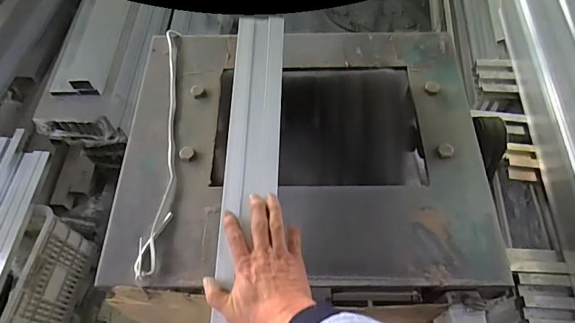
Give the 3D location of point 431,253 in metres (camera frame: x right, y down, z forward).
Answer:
(0.217, 0.138, 0.632)

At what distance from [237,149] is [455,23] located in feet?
6.26

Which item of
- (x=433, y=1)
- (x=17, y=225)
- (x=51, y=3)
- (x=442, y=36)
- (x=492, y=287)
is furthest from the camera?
(x=433, y=1)

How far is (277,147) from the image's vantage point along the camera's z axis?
644 millimetres

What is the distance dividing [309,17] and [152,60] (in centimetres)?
135.3

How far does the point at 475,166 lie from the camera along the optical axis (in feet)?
2.32

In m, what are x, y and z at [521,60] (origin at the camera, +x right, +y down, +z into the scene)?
(0.607, -0.262, 1.084)

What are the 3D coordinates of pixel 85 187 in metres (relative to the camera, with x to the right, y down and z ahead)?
(-0.731, 0.093, 1.517)

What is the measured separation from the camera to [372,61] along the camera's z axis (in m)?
0.84

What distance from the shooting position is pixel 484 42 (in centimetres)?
193.1

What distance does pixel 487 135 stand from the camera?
793mm

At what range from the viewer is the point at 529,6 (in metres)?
1.08

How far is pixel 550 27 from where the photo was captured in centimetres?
100.0

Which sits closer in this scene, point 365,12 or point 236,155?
point 236,155

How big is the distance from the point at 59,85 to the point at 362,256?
3.443 feet

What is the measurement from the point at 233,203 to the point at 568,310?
690 mm

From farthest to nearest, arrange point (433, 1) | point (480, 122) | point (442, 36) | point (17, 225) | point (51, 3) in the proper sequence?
point (433, 1) → point (51, 3) → point (17, 225) → point (442, 36) → point (480, 122)

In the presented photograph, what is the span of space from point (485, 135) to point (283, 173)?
40.5cm

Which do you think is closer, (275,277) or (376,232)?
(275,277)

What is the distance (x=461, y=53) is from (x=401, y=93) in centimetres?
147.2

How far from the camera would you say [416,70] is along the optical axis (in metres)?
0.83

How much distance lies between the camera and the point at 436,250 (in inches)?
24.95

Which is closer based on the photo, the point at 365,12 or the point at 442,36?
the point at 442,36
